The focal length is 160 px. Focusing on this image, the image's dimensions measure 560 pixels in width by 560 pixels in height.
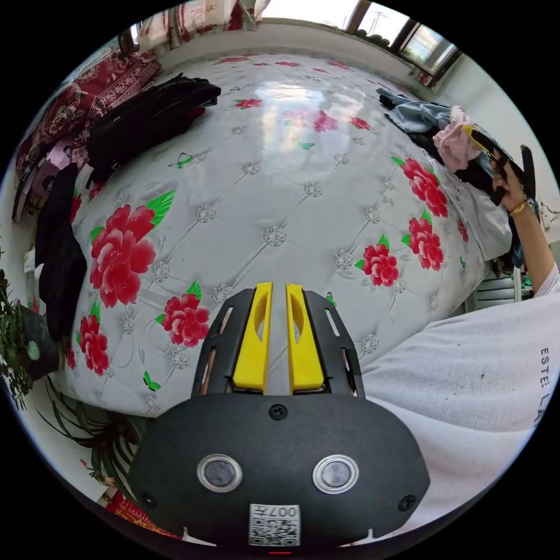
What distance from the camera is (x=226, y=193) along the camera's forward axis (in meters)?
0.241

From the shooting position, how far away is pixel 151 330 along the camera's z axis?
0.205m

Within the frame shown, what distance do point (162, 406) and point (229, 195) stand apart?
0.376 metres

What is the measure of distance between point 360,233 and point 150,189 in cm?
40.8

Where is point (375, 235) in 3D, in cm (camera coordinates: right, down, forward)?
(17.0, -8.8, 26.0)

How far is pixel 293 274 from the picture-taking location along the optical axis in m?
0.237

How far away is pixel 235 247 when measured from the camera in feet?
0.766

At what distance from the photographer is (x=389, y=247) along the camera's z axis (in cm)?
26.0

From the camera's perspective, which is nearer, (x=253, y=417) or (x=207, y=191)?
(x=253, y=417)

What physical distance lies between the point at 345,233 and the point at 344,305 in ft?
0.391

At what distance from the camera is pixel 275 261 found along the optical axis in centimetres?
23.7

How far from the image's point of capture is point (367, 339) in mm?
233

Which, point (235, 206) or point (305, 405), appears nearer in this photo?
point (305, 405)

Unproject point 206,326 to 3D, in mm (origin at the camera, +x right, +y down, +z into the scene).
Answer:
(-107, 60, 217)

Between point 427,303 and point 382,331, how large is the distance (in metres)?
0.137

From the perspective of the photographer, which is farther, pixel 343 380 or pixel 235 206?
pixel 235 206

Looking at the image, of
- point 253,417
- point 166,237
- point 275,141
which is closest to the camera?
point 253,417

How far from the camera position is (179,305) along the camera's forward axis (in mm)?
216

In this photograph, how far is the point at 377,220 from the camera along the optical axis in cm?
26.4

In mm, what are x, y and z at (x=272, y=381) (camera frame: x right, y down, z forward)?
(-12, 140, 213)

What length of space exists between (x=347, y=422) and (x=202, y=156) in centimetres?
40.7

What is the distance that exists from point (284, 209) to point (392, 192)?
0.257 metres

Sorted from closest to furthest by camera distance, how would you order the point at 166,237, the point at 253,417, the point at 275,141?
the point at 253,417 → the point at 166,237 → the point at 275,141
